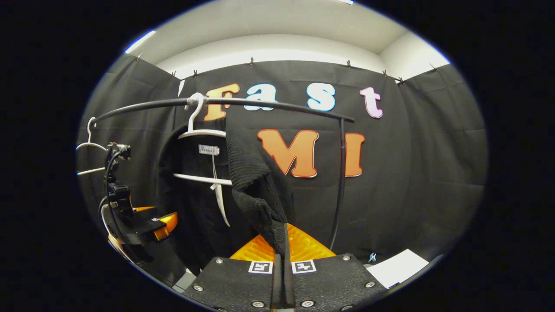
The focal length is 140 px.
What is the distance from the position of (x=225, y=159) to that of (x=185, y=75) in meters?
1.609

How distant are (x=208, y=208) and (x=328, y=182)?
0.751 m

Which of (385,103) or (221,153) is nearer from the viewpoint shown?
(221,153)

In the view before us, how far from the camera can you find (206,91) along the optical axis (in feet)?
3.122

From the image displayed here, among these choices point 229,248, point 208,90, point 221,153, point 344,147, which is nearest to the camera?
point 221,153

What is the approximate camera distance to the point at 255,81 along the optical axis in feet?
2.979

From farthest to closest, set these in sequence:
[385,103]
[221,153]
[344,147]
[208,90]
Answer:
[208,90] → [385,103] → [344,147] → [221,153]

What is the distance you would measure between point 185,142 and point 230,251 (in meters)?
0.360

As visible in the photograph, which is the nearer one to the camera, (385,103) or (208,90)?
(385,103)

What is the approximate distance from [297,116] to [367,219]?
1037mm

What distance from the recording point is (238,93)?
919mm

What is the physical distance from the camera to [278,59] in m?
0.920

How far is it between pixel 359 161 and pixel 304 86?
2.372ft

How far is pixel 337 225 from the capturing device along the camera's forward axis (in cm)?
40.7

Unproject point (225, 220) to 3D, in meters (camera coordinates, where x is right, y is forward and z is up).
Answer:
(-0.125, 0.274, -0.162)

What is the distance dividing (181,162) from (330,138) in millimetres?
821

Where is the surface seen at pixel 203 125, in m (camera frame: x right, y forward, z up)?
(-0.155, 0.246, 0.077)

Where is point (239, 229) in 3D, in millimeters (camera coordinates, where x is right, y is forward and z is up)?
(-95, 279, -188)

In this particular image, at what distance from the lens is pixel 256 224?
11.3cm

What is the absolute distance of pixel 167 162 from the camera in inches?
9.41

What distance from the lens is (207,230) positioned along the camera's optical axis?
28.5cm

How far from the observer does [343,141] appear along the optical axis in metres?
0.405
